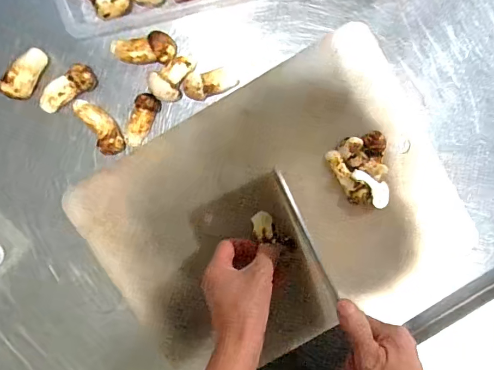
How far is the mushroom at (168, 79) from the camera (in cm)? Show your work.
Opposite edges: (183, 56), (162, 101)
Actual size ~ 5.3 cm
Apparent size = sqrt((183 - 162)**2 + (101 - 56)**2) = 50 px
Focal length ~ 400 px
Distance = focal length * actual size / apparent size = 400 * 5.3 / 50 = 42.4 cm
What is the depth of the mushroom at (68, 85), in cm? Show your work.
Opposite edges: (39, 104), (93, 71)
Actual size ~ 6.6 cm
Apparent size = sqrt((93 - 39)**2 + (104 - 71)**2) = 63 px
Distance = focal length * actual size / apparent size = 400 * 6.6 / 63 = 41.9 cm
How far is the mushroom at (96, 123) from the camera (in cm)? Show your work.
Opposite edges: (78, 99), (116, 154)
Actual size ~ 7.1 cm
Apparent size = sqrt((116 - 78)**2 + (154 - 99)**2) = 67 px
Distance = focal length * actual size / apparent size = 400 * 7.1 / 67 = 42.4 cm
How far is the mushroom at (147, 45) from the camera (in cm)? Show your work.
Opposite edges: (111, 47), (177, 47)
Actual size ~ 6.9 cm
Apparent size = 177 - 111 = 66 px
Distance = focal length * actual size / apparent size = 400 * 6.9 / 66 = 41.8 cm
